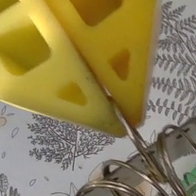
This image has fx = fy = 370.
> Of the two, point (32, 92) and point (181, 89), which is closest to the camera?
point (32, 92)
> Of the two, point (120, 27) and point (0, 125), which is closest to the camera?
point (120, 27)
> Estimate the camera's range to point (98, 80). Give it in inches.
around 3.0in
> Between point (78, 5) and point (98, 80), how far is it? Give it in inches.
around 0.6in
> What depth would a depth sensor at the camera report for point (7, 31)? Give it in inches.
around 2.9in
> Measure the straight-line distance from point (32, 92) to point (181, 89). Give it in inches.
around 8.1in
